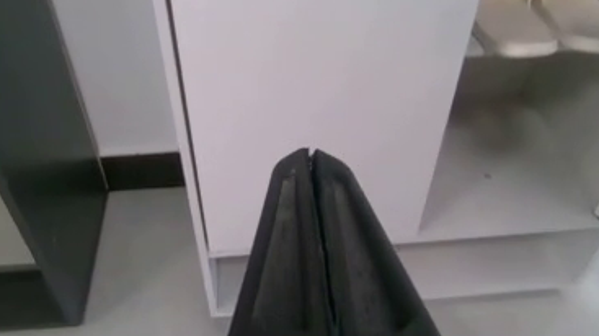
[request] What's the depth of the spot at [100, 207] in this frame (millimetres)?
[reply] 740 mm
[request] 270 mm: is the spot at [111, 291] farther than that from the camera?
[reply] yes
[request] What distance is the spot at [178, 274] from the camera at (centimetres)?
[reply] 68.2 cm
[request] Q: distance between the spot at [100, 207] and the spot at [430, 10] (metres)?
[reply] 0.532 m
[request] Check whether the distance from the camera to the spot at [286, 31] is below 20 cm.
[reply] no
